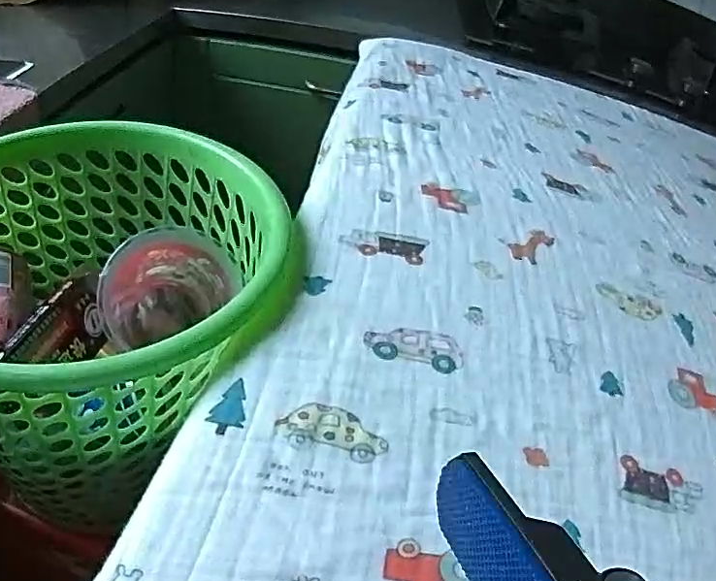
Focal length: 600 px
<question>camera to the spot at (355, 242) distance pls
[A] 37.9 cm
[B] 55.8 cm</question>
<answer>[A]</answer>
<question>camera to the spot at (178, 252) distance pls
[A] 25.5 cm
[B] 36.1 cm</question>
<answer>[B]</answer>
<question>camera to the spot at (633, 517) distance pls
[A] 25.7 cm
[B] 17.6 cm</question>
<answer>[A]</answer>
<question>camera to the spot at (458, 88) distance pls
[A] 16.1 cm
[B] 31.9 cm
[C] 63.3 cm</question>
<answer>[C]</answer>
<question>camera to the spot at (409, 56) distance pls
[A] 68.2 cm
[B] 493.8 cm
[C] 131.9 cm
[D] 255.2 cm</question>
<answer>[A]</answer>
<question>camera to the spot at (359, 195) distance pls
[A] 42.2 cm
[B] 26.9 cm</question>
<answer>[A]</answer>
